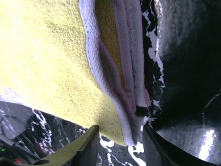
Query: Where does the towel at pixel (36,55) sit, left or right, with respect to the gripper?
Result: left
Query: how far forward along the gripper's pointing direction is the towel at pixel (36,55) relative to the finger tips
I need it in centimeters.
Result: 4.1
